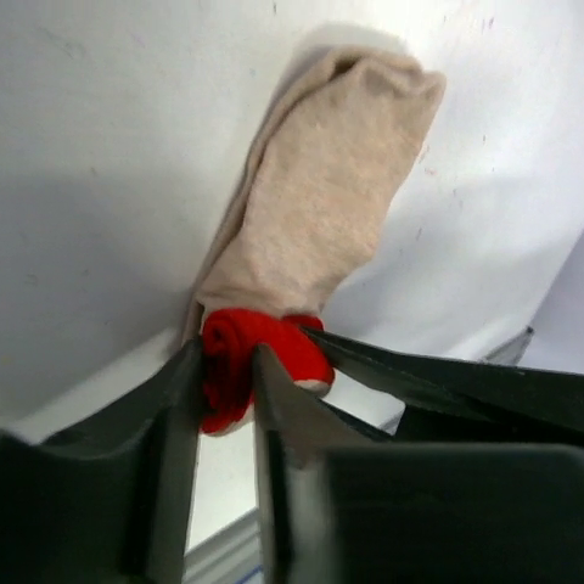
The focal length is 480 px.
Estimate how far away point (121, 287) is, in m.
0.14
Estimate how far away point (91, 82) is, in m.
0.11
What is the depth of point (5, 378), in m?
0.13
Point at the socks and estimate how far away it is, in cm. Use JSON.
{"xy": [329, 196], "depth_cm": 17.5}
